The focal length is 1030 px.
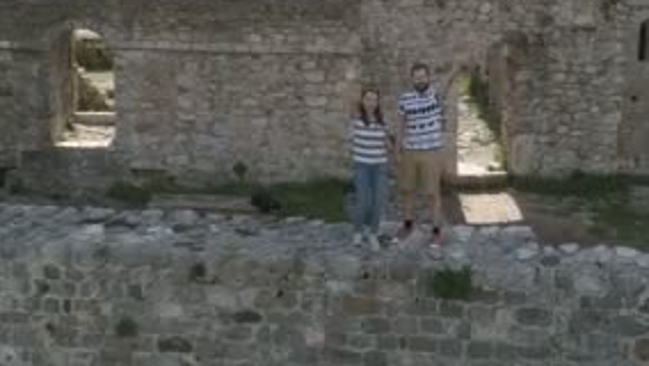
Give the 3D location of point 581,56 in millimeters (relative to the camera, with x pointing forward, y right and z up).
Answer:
(12762, 3222, 1586)

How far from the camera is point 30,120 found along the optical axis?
12494 mm

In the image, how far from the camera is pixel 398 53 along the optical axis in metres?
12.6

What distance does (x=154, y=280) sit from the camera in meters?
6.99

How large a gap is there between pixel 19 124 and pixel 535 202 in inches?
250

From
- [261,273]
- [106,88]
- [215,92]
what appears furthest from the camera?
[106,88]

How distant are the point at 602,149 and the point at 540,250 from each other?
6598mm

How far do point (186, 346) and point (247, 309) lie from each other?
50 cm

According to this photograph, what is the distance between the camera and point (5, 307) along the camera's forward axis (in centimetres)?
715

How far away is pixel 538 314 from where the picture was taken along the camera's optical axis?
22.1 ft

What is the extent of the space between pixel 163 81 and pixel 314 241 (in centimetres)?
567

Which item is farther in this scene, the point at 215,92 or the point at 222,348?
the point at 215,92

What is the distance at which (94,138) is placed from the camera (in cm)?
1362

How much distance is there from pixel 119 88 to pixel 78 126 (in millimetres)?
2225

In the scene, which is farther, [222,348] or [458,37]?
[458,37]

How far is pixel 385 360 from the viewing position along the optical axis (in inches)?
274

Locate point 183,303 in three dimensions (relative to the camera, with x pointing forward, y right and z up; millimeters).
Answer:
(7015, -934, -794)

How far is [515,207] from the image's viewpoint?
12572mm

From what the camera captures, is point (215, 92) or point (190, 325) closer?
point (190, 325)

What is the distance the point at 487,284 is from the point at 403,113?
1750 mm

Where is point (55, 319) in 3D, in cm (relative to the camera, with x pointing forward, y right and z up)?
(713, -181, -91)

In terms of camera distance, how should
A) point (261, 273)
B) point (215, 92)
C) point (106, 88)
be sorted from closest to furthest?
point (261, 273) → point (215, 92) → point (106, 88)

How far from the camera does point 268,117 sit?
489 inches
